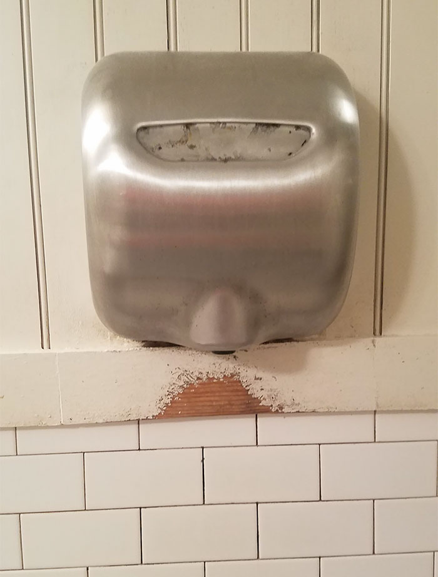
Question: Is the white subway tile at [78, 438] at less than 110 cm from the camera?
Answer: Yes.

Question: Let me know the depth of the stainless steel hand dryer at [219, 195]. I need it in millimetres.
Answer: ~688 mm.

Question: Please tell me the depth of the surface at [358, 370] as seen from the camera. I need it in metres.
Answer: ~0.809 m.

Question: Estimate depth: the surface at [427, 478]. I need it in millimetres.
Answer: ~844 mm.

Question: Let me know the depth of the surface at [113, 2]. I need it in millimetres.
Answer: ~755 mm.

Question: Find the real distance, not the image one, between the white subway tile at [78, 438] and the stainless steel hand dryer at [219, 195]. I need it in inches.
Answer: ~14.1 in.

